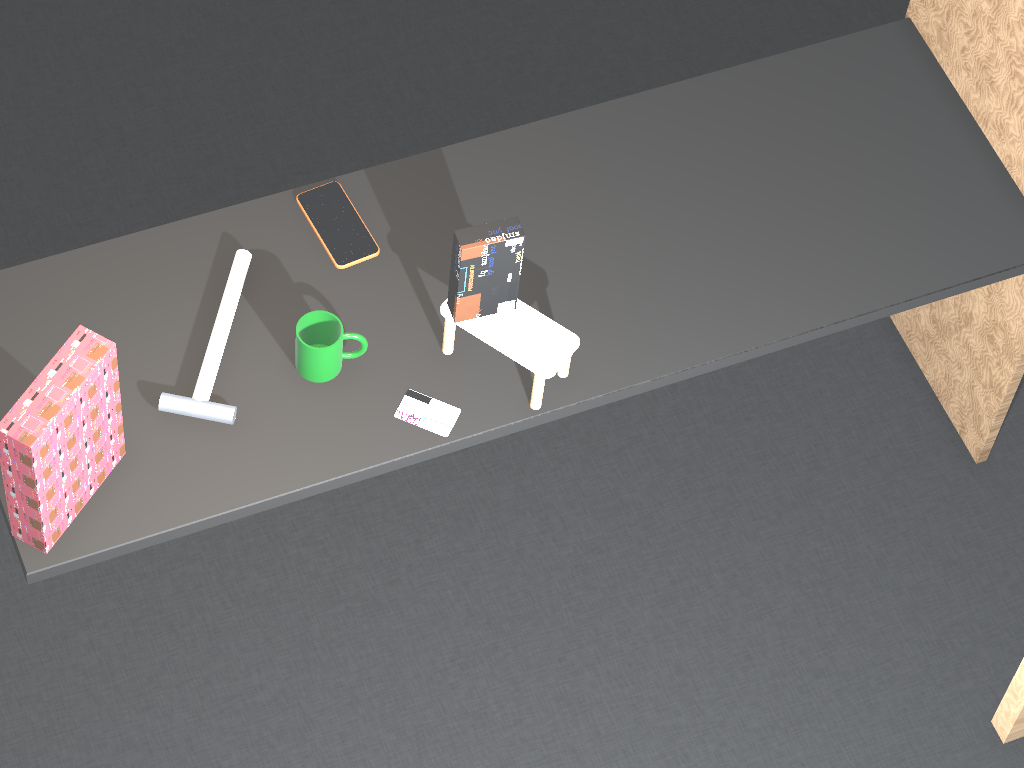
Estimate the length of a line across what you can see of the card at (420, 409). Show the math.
Physical span ≈ 8.5 cm
Opposite edges: (401, 402), (454, 423)
Apparent span = √((454 - 401)² + (423 - 402)²) = 57 px
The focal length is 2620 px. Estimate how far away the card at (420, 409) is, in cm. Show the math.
Distance from the camera = focal length × physical span / apparent span = 2620 × 8.5 / 57 = 390.7 cm
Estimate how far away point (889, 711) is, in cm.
433.4
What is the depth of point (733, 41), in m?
5.120
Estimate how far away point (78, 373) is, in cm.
351.6
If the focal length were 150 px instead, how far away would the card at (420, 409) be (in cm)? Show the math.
Distance from the camera = focal length × physical span / apparent span = 150 × 8.5 / 57 = 22.4 cm
